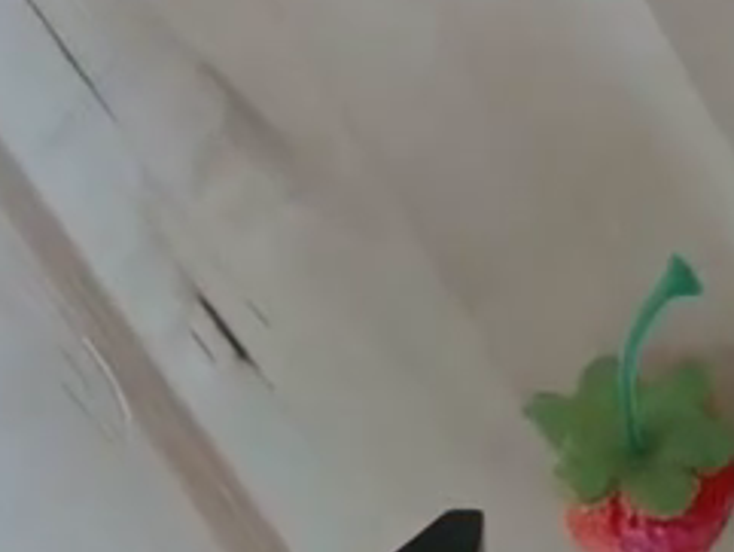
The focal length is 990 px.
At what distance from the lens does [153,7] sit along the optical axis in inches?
5.80

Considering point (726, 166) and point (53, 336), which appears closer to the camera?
point (726, 166)

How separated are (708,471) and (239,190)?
77 mm

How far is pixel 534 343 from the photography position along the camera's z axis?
0.14 meters

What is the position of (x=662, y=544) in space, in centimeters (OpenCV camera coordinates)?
(4.0, 3.7, 12.8)

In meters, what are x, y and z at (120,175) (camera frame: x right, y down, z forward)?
(-0.034, -0.014, 0.152)

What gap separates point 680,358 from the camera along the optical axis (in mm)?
137

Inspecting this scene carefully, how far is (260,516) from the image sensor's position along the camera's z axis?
154mm

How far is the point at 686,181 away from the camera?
0.438ft

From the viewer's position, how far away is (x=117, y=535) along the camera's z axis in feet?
0.52

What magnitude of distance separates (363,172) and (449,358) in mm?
29

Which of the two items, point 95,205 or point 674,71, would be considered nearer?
point 674,71

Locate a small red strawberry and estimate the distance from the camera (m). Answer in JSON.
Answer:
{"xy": [647, 480], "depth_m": 0.128}

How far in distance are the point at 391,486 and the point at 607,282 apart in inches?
1.77

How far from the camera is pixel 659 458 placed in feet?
0.42

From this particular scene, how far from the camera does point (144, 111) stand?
14.9 centimetres
